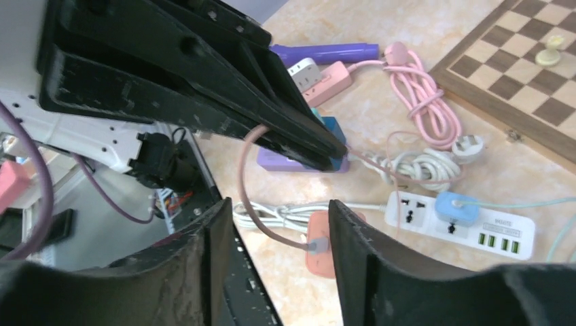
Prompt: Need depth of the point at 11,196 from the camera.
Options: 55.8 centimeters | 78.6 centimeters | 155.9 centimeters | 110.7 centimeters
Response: 78.6 centimeters

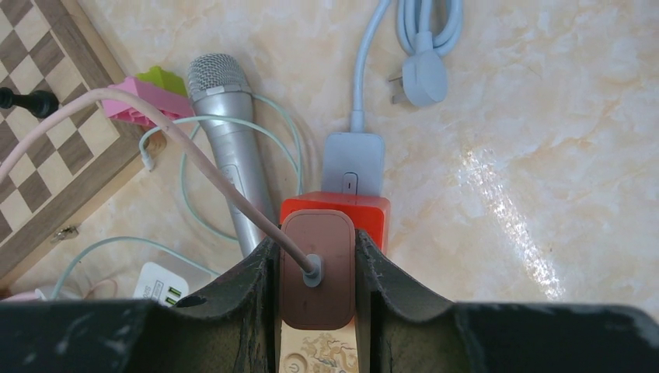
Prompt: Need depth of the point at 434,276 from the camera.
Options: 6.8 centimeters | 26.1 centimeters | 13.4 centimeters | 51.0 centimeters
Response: 26.1 centimeters

